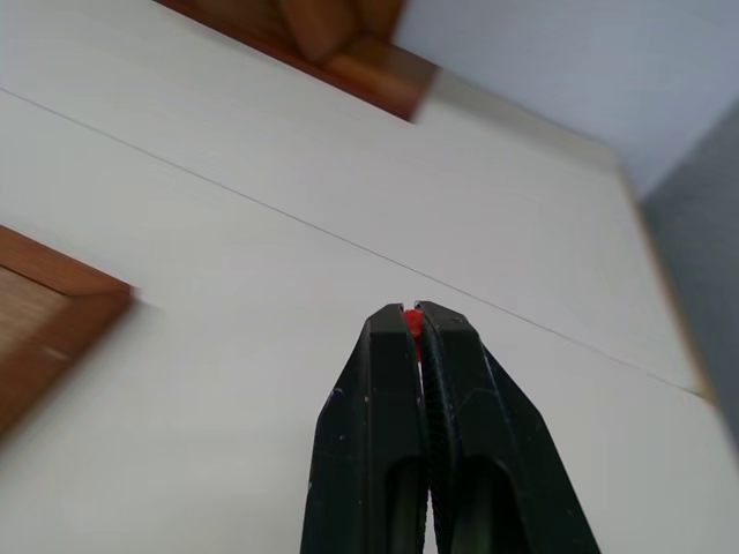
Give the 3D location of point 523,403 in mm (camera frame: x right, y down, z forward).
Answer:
(24, 19, 67)

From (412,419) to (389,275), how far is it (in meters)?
0.228

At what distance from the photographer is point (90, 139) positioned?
276mm

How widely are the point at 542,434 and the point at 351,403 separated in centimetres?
2.7

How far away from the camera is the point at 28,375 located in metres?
0.163

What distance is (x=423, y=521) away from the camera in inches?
2.37

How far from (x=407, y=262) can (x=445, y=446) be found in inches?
9.62

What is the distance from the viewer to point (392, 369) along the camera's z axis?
69 millimetres

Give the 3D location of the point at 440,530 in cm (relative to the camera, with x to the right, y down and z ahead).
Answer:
(1.1, 3.7, 6.5)

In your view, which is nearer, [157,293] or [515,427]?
[515,427]

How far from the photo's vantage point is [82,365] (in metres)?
0.183

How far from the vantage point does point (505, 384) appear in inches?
2.74

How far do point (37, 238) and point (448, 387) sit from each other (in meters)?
0.226

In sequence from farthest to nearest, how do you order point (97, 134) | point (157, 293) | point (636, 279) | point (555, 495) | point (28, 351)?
1. point (636, 279)
2. point (97, 134)
3. point (157, 293)
4. point (28, 351)
5. point (555, 495)

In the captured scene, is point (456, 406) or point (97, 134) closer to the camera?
point (456, 406)

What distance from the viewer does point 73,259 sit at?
202 mm

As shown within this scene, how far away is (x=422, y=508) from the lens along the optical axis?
2.36 inches

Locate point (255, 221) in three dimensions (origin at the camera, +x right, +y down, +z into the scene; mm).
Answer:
(-66, -35, 279)

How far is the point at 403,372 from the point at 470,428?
0.043 ft

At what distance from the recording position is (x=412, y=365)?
71 mm

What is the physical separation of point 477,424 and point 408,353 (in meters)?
0.016

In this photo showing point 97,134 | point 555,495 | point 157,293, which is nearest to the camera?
point 555,495

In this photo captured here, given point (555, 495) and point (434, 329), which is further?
point (434, 329)
